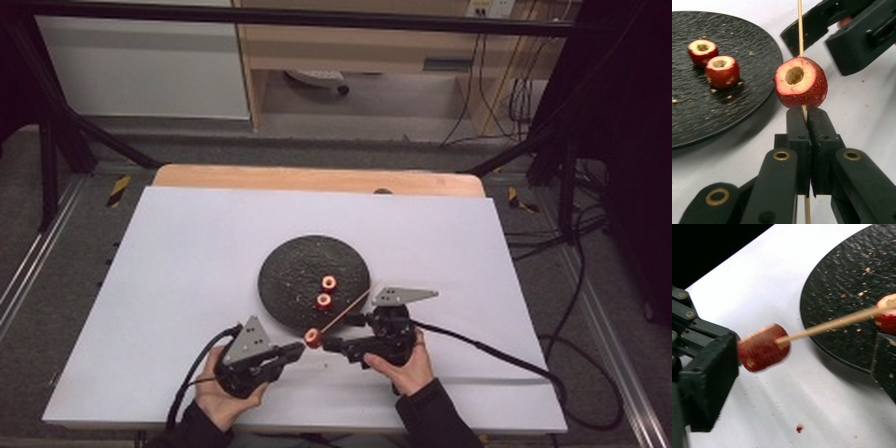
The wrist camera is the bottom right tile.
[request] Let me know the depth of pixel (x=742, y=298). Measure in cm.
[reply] Maybe 33.5 cm.
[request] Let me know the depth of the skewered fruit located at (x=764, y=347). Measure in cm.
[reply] Maybe 11.2 cm.
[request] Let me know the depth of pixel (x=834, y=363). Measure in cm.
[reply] Maybe 17.0 cm.
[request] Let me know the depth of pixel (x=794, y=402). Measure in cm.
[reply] Maybe 16.4 cm.
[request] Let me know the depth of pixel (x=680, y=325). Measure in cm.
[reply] Maybe 15.6 cm.
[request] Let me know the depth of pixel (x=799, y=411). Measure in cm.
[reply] Maybe 15.8 cm.
